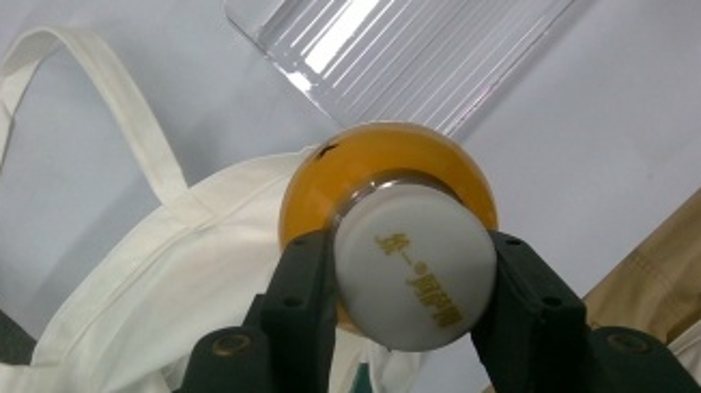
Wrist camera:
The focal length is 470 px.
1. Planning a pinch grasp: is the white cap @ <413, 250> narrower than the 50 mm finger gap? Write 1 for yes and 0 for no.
1
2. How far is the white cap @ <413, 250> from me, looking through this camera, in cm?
Approximately 8.9 cm.
